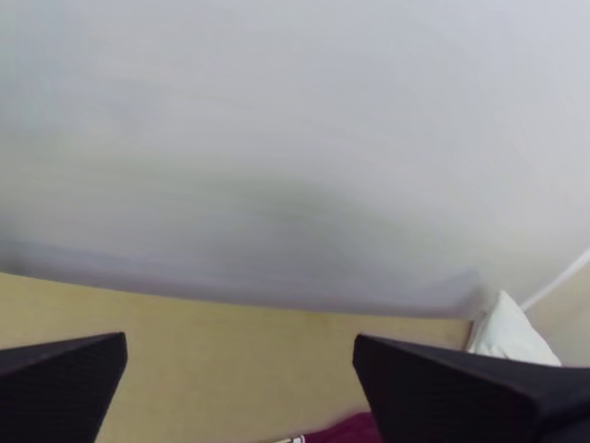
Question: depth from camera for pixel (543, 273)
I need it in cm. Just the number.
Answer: 93.2

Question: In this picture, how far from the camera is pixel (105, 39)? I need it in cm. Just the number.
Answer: 27.2

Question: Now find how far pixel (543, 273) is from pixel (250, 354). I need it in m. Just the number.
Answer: 0.910

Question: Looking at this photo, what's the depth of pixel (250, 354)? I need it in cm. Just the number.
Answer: 46.9

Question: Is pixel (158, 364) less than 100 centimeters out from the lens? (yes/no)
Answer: yes

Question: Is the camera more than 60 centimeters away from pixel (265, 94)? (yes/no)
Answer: no

